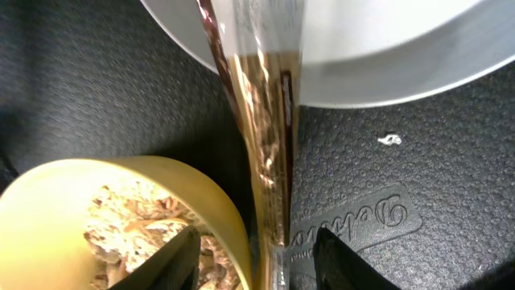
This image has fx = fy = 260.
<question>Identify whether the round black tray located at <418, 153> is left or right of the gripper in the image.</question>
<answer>Right.</answer>
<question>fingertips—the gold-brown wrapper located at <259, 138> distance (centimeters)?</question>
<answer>4.3 cm.</answer>
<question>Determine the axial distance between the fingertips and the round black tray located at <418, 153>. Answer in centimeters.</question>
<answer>3.3 cm.</answer>
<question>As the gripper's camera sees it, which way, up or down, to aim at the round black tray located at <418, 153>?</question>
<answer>Up.</answer>
